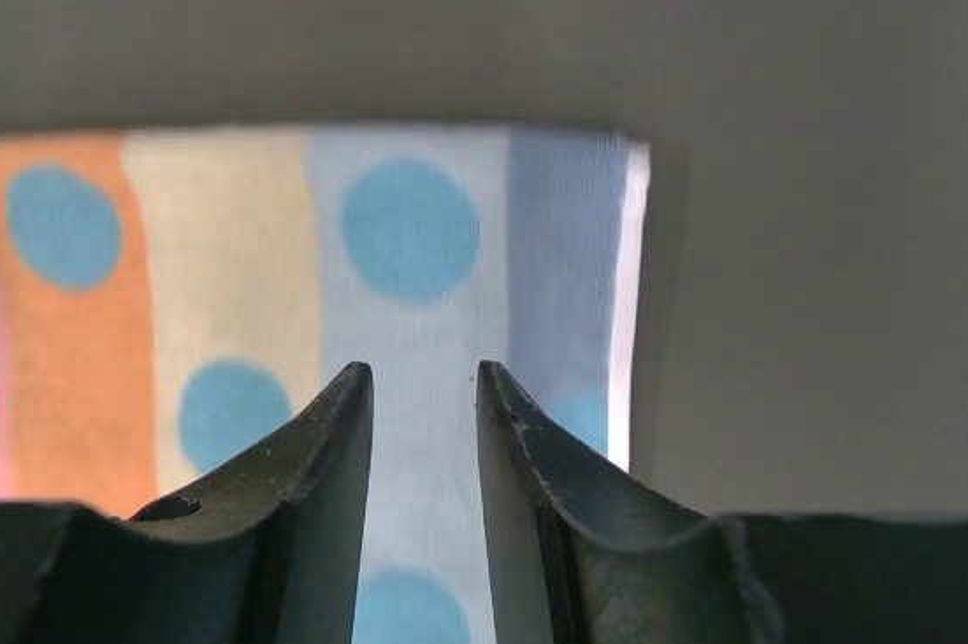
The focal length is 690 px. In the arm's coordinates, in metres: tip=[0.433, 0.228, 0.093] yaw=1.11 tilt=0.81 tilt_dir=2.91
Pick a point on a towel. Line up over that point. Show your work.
Towel: at (130, 302)
Going straight down, the gripper lands at: (478, 328)
Error right in the picture ≈ -0.123 m
Error up in the picture ≈ 0.005 m
Picture right, in the arm's axes = (cos(yaw), sin(yaw)) = (cos(1.11), sin(1.11)) = (0.445, 0.896)
Picture up, in the arm's axes = (-sin(yaw), cos(yaw)) = (-0.896, 0.445)
Move = error right × picture right + error up × picture up = -0.123 × (0.445, 0.896) + 0.005 × (-0.896, 0.445) = (-0.059, -0.108) m
New position = tip + move = (0.433, 0.228) + (-0.059, -0.108) = (0.374, 0.120) m
Distance to move = √((-0.059)² + (-0.108)²) = 0.123 m
Lined up before the move (within 0.02 m)? 0.123 ≥ 0.02, so no
